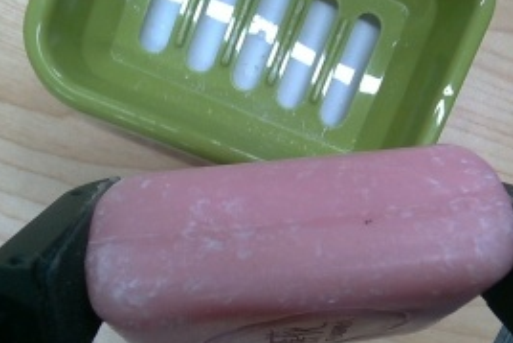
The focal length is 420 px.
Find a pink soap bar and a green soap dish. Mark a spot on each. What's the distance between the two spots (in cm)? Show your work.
Pink soap bar: at (265, 257), depth ≈ 6.5 cm
Green soap dish: at (251, 58), depth ≈ 15.0 cm
Offset in the image plane ≈ 5.8 cm
Depth offset = 15.0 - 6.5 = 8.5 cm
Total distance = sqrt(offset in the image plane^2 + depth offset^2) = sqrt(5.8^2 + 8.5^2) = 10.3 cm
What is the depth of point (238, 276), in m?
0.06
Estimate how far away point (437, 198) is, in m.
0.07
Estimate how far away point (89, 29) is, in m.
0.14
